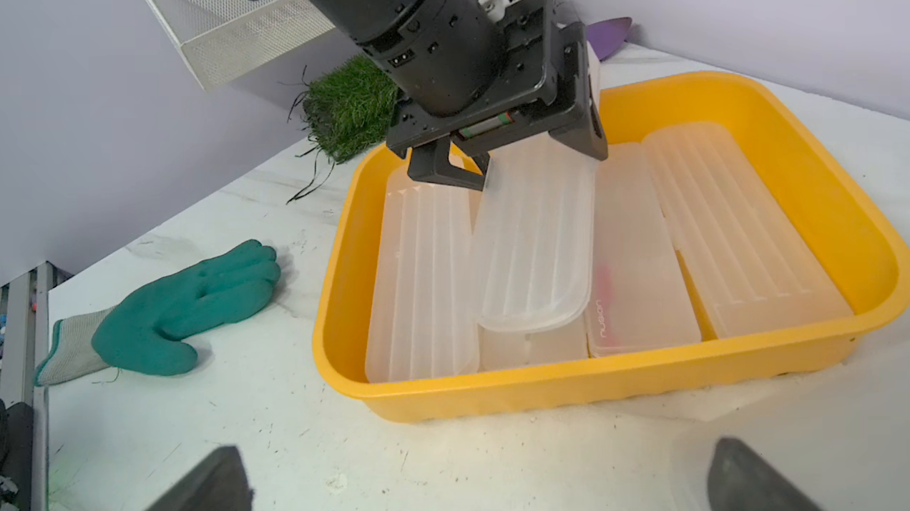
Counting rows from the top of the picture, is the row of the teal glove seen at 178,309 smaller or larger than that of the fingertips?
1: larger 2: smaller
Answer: 2
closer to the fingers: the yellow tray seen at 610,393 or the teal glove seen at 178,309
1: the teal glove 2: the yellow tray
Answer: 2
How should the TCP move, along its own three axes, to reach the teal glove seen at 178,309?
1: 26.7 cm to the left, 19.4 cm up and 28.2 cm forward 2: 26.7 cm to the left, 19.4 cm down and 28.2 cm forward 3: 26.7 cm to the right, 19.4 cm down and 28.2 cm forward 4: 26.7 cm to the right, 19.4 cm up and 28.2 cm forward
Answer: 2
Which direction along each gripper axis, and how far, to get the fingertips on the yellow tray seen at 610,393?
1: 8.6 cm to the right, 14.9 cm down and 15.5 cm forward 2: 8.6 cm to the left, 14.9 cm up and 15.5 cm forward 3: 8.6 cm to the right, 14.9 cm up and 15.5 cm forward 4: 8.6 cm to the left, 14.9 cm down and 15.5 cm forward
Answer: 1
